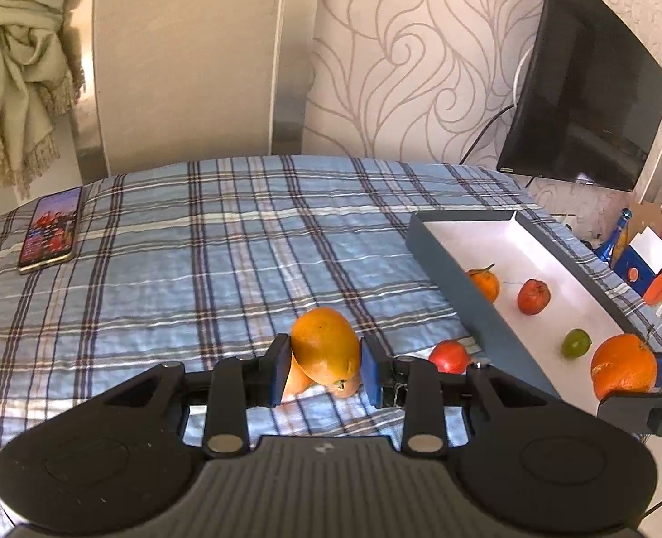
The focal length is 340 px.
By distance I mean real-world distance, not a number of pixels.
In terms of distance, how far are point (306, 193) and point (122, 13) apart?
0.40m

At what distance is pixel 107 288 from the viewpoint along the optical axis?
0.26m

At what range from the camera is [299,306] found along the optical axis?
0.28m

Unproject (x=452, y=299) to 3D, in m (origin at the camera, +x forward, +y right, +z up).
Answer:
(0.297, 0.112, -0.028)

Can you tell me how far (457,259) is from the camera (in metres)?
0.35

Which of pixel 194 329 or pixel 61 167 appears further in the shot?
pixel 61 167

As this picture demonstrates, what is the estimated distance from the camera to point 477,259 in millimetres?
360

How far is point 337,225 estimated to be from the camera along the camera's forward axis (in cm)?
37.9

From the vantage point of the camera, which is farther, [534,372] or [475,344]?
[475,344]

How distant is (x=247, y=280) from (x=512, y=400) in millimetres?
252

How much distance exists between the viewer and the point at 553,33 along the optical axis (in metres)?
0.45

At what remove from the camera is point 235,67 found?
1.404 feet

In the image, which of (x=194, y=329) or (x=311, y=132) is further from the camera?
(x=311, y=132)

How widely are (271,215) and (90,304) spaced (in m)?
0.22

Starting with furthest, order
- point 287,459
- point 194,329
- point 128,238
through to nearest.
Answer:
point 128,238
point 194,329
point 287,459

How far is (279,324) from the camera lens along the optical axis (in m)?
0.26

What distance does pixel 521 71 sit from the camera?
578mm

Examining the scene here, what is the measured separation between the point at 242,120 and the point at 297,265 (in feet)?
1.01

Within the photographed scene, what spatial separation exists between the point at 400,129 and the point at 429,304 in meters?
0.46

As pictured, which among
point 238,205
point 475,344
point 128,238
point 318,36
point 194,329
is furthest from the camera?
point 318,36

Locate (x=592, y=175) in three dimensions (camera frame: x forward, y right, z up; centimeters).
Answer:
(79.8, 82.5, 28.9)

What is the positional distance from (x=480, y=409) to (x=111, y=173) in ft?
1.95

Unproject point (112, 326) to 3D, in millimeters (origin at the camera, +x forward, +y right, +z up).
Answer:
(230, -177, -47)
